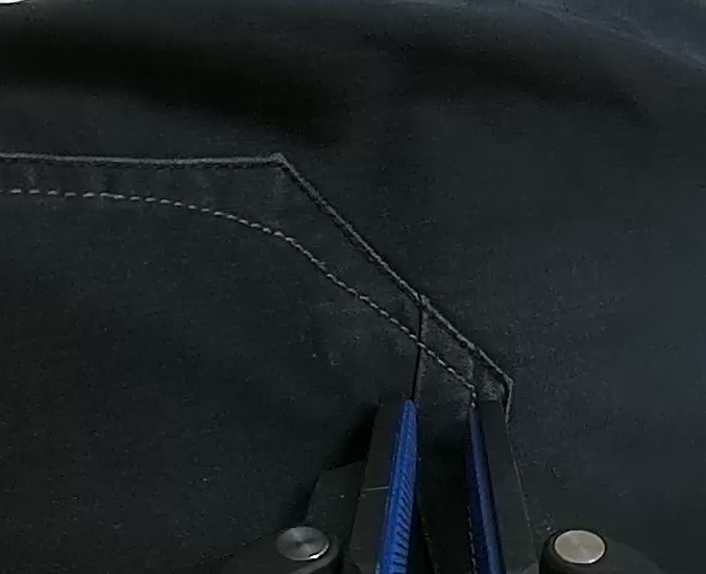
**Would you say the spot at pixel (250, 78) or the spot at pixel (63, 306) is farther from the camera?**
the spot at pixel (250, 78)

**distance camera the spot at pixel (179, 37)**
approximately 12.6 centimeters

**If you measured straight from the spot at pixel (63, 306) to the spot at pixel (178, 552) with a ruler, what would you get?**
approximately 4.6 centimeters

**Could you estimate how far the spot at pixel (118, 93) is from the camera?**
approximately 12.4 centimeters

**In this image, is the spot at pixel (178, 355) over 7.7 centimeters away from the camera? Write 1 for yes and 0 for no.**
1

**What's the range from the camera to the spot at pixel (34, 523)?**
approximately 9.3 centimeters

